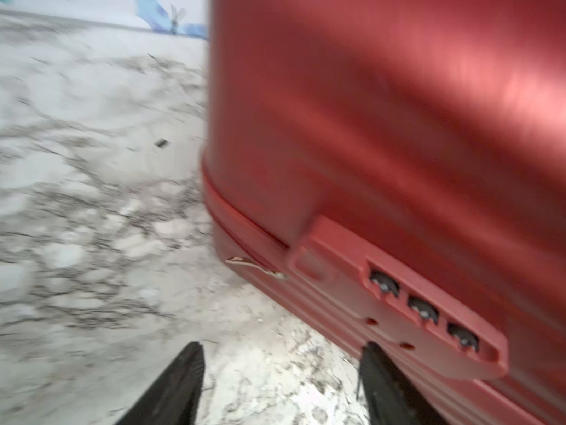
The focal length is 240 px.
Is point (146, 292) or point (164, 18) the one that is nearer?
point (146, 292)

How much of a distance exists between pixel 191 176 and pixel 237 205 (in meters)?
0.156

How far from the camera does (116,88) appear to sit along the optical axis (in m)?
0.316

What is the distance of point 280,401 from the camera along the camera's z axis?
205 mm

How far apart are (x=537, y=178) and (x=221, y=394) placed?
0.763ft

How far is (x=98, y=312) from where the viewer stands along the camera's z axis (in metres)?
0.197

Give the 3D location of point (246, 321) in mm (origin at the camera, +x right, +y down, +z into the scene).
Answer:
(-36, 98, 227)

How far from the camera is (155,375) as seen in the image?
0.189 meters

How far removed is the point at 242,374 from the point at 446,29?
241mm

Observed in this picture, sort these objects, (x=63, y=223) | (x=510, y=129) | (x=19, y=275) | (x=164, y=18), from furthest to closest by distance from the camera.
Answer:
1. (x=164, y=18)
2. (x=63, y=223)
3. (x=19, y=275)
4. (x=510, y=129)

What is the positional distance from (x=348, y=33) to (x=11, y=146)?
34.4 centimetres

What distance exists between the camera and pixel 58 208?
22.6 cm

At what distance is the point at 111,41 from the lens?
0.357 meters

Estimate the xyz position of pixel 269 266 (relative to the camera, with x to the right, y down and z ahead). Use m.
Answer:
(-0.011, 0.039, 0.184)

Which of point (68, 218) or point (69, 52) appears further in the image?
point (69, 52)

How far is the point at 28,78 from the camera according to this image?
0.285m

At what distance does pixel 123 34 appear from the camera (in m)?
0.372

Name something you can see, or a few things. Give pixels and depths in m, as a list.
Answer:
- three-dial lock [420,309]: 0.114 m
